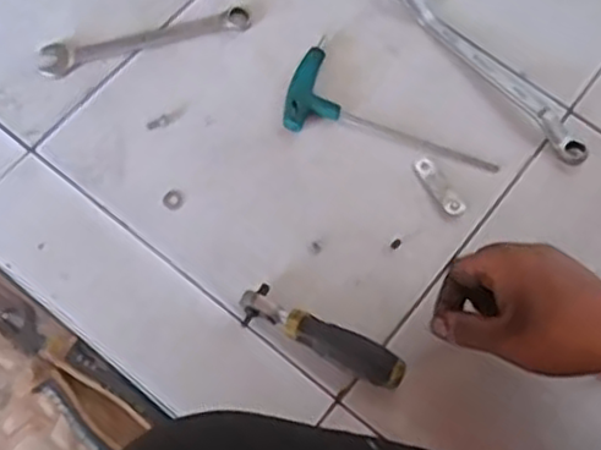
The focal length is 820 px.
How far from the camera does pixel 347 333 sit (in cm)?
57.1

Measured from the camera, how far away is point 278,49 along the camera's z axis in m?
0.68

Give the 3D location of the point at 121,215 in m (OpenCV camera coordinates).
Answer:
(-0.134, -0.007, 0.619)

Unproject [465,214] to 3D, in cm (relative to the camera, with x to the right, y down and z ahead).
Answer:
(12.6, -0.8, 62.3)

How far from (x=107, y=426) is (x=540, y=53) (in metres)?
0.47

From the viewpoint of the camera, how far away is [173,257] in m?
0.61

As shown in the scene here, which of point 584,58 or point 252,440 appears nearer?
point 252,440

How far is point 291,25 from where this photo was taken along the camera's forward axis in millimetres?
691

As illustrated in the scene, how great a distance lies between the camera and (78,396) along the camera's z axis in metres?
0.62

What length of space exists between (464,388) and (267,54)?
309 mm

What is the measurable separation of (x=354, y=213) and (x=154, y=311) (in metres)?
0.17

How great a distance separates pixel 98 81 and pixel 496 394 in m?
0.39

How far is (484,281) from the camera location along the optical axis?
52.1cm

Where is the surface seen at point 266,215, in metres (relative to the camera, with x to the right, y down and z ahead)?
(-0.026, -0.007, 0.621)

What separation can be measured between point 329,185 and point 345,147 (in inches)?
1.39

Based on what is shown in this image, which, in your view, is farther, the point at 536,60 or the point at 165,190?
the point at 536,60

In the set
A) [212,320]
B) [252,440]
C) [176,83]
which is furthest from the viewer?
[176,83]

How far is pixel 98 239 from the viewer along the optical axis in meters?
0.61

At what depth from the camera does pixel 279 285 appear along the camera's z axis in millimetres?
601

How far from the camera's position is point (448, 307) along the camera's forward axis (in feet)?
1.82

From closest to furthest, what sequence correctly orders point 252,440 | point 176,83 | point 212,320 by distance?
point 252,440 < point 212,320 < point 176,83

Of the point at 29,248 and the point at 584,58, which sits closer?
the point at 29,248

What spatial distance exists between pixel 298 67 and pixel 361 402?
0.883 feet
